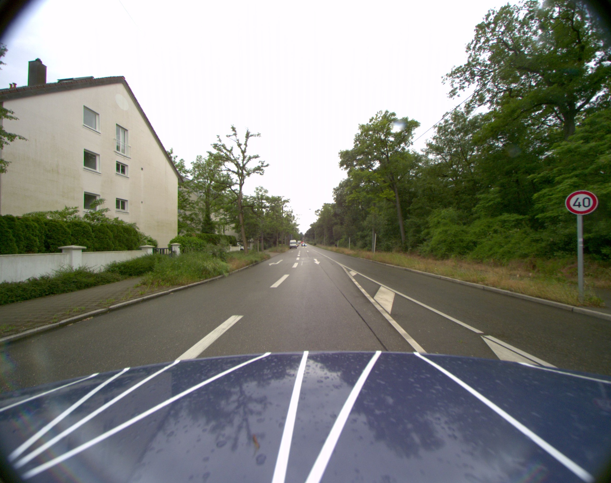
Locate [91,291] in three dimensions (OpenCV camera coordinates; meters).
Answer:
(-7.64, 1.67, 7.61)

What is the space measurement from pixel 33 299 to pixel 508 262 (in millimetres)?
20408

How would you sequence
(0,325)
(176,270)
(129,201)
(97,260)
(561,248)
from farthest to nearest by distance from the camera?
(129,201) → (561,248) → (97,260) → (176,270) → (0,325)

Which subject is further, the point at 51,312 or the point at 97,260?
the point at 97,260

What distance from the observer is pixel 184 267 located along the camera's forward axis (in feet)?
27.6

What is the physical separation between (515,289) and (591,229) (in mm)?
6324

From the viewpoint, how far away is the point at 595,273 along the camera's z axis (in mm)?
8817

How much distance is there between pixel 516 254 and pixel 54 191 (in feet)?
86.2

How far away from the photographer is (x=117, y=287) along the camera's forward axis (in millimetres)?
8256

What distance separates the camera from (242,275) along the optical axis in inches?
446

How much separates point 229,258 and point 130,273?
15.8 feet

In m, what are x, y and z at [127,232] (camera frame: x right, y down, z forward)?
(-9.06, -0.55, 10.85)

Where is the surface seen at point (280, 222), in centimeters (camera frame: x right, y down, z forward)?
(-488, -400, 4011)

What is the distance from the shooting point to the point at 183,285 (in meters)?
7.73

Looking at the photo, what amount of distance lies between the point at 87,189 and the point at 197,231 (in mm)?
16888

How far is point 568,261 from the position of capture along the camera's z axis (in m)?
10.1

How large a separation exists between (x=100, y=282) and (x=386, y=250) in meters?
29.9

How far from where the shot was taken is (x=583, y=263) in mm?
9348

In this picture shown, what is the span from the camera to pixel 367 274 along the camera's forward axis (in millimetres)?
10946

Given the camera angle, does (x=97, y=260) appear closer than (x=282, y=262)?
Yes

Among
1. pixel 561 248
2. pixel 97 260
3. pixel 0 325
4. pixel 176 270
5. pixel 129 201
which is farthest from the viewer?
pixel 129 201

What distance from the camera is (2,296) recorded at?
220 inches

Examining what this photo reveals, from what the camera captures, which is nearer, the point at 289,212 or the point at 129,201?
the point at 129,201
